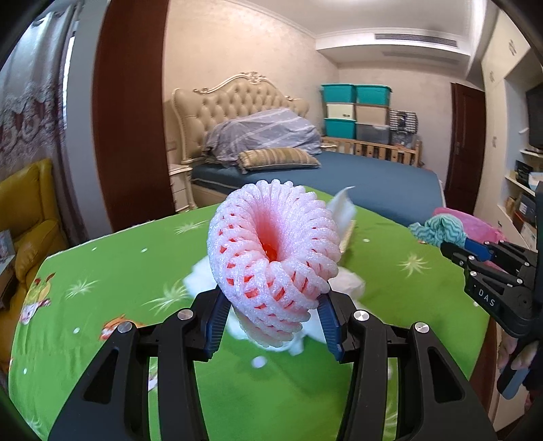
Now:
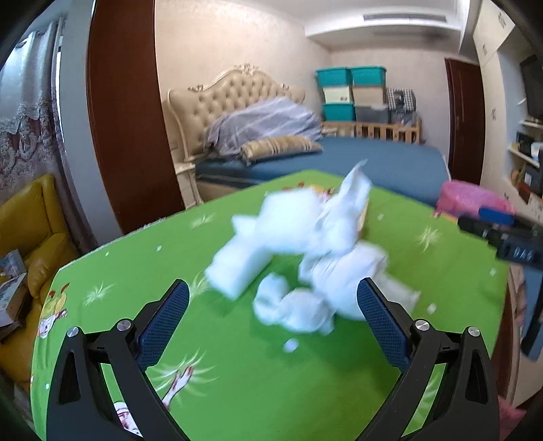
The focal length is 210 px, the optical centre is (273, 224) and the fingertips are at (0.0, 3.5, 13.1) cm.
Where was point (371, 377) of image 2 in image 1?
[336, 399]
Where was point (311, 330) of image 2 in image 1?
[280, 348]
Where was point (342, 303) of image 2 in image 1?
[312, 326]
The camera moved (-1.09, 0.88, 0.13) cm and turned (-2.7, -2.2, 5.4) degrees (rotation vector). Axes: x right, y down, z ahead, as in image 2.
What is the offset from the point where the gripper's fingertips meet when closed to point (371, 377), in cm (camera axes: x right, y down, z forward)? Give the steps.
Match in image 1: (336, 399)
Lens distortion: too large to triangulate
Depth ≈ 12.8 cm
Right of the camera ≈ 8.3 cm
Down from the camera ≈ 12.9 cm
From the fingertips = (right, down, depth) − fingertips = (8.3, 12.9, 12.8) − (0.0, 3.5, 13.1) = (8.3, 9.4, -0.3) cm
Between the fingers? no
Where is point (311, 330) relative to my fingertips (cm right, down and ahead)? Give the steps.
Match in image 1: (280, 348)
Lens distortion: too large to triangulate
Depth ≈ 17.1 cm
Right of the camera ≈ 3.4 cm
Down from the camera ≈ 9.6 cm
From the fingertips = (right, down, depth) − fingertips = (3.4, 9.6, 17.1) − (0.0, 3.5, 13.1) = (3.4, 6.1, 4.0) cm
Between the fingers? no
